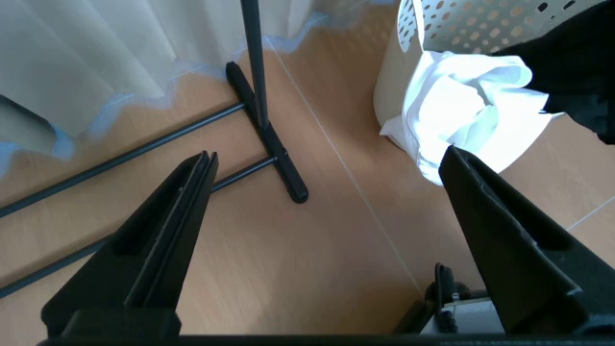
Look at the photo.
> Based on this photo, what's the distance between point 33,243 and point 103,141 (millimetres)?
approximately 266 mm
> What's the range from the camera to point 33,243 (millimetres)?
approximately 685 mm
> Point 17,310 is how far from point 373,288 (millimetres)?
approximately 752 mm
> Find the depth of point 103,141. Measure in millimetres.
approximately 762 mm
